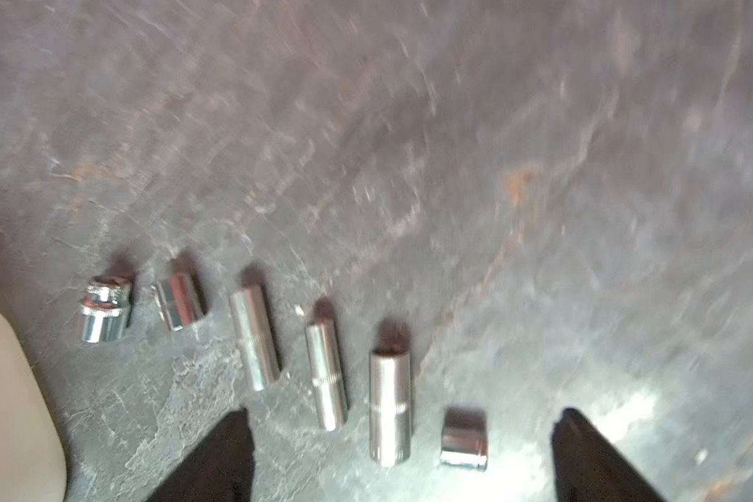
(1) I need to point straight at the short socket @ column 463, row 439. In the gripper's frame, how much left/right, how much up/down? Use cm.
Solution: 3.2cm to the right, then 10.1cm down
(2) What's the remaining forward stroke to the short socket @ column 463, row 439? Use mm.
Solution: 72mm
